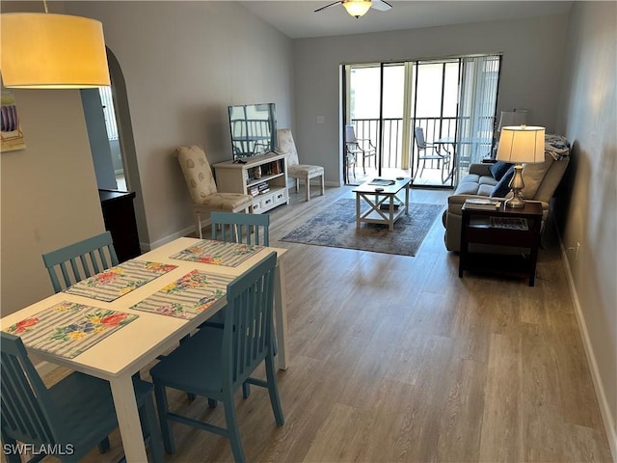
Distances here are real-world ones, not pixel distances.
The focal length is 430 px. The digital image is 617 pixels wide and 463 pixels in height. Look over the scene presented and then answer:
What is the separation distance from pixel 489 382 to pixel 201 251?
1698 millimetres

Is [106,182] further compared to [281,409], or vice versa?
[106,182]

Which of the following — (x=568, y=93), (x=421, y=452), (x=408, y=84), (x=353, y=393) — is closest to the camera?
(x=421, y=452)

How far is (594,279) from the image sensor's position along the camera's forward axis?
2.50 meters

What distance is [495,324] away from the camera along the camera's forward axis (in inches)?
112

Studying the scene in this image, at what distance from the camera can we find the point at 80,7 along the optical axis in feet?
11.9

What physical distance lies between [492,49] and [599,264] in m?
4.43

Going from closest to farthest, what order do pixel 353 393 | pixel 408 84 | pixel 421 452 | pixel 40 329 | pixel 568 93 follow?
pixel 40 329, pixel 421 452, pixel 353 393, pixel 568 93, pixel 408 84

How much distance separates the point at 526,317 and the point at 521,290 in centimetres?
44

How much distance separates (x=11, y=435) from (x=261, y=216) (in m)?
1.45

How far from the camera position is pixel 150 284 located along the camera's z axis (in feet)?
6.31

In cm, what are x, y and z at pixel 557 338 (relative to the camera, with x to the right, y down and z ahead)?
(155, 66, 266)

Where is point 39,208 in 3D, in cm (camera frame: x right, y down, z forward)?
(-158, -13, 252)

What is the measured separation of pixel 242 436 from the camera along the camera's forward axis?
2.00 meters

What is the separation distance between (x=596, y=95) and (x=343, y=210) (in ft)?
10.3

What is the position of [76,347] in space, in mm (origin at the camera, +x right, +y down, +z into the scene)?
(-780, 391, 1438)

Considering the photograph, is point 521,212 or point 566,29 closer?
point 521,212

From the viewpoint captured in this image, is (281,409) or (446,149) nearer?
(281,409)

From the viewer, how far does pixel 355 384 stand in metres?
2.32

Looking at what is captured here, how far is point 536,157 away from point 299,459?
2.62 metres

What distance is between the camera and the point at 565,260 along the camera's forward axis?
369cm

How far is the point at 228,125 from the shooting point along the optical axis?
5520mm

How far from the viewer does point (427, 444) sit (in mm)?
1911
